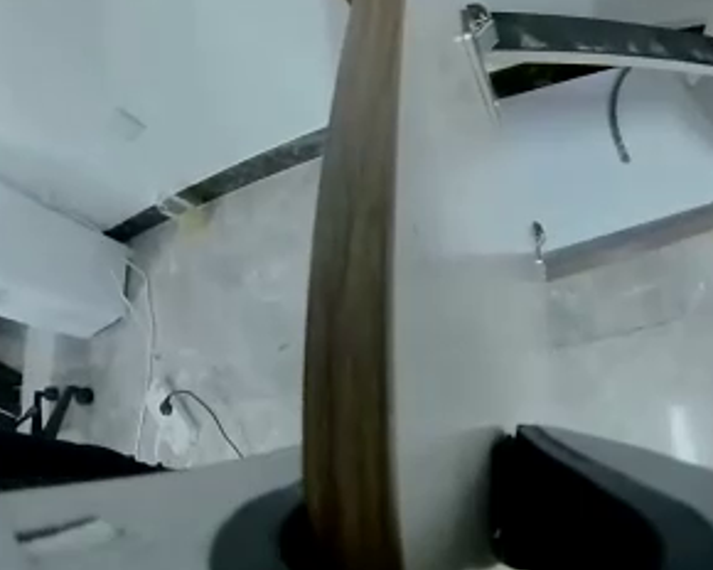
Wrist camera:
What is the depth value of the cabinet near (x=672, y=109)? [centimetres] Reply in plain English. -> The z-distance from the camera to the cabinet near (x=672, y=109) is 37.9 cm.
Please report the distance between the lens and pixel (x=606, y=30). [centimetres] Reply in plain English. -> By my estimate, pixel (x=606, y=30) is 22.6 cm from the camera.
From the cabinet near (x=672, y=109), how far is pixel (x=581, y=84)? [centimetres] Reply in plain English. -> Between the cabinet near (x=672, y=109) and pixel (x=581, y=84), the distance is 15.6 cm.
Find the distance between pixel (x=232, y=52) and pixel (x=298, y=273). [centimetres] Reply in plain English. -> Measured point to point, pixel (x=232, y=52) and pixel (x=298, y=273) are 51.0 cm apart.
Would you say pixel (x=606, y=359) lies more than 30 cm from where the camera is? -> yep
